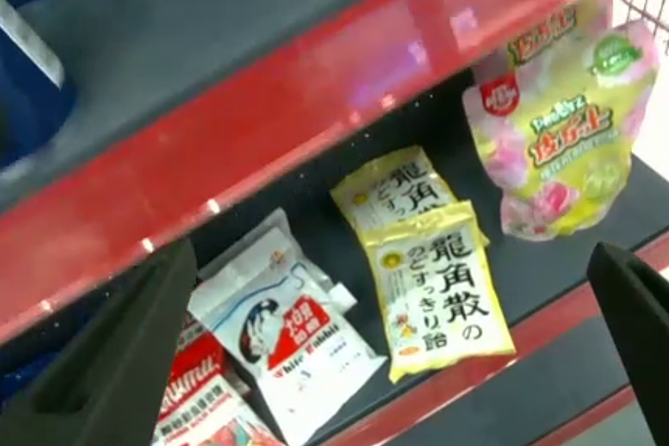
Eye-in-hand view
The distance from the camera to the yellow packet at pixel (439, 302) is 55.1 centimetres.
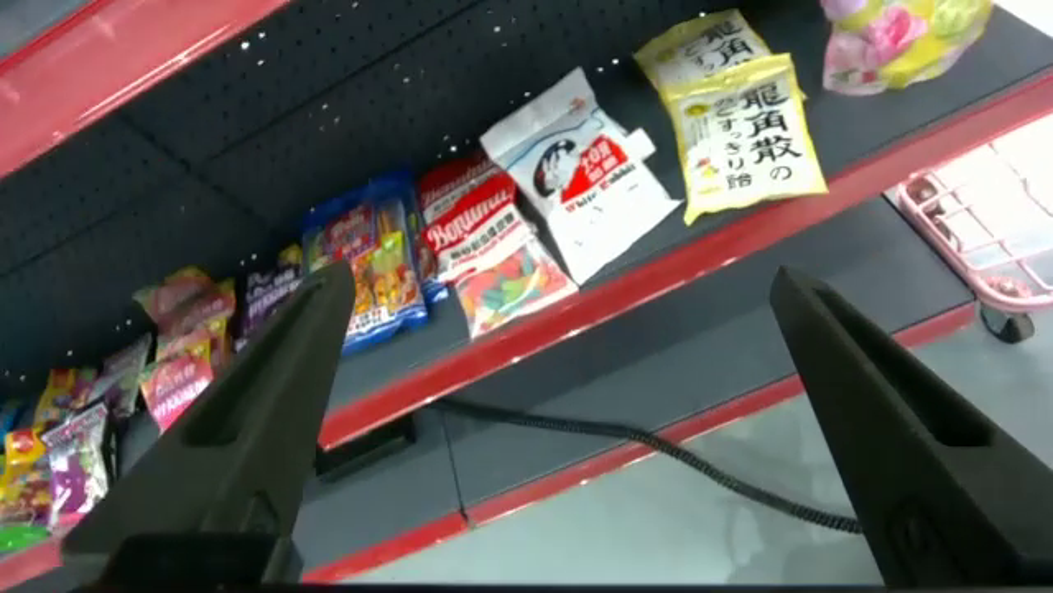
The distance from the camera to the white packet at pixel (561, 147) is 60.4 centimetres.
